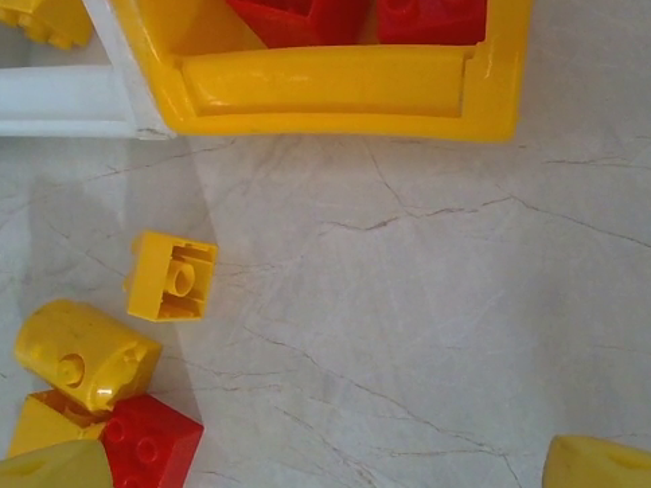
Operator: At which pixel can you see a red brick, and how far away, in centimetres?
Robot: x=151, y=446, 19.3 centimetres
Operator: depth of pixel x=339, y=28
[centimetres]
Robot: 18.1 centimetres
Operator: At what distance from the camera does the orange-yellow bin located at x=350, y=85 appear, in centimetres?
Robot: 16.3 centimetres
Operator: Locate an upturned yellow brick and estimate the distance from the camera (centimetres).
Robot: x=172, y=276, 19.5 centimetres
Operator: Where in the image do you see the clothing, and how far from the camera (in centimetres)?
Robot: not in frame
